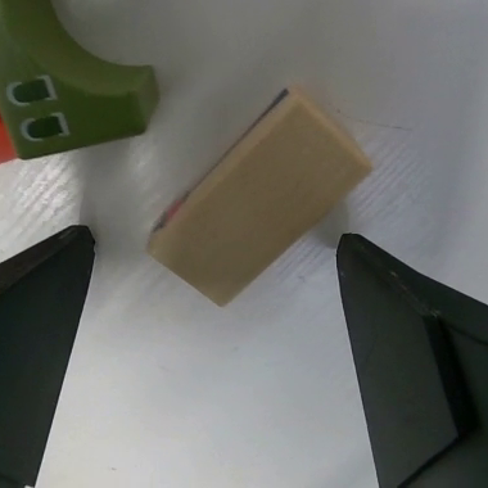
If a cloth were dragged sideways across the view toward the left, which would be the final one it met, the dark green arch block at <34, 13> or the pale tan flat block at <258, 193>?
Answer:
the dark green arch block
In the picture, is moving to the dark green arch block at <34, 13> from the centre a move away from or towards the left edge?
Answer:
towards
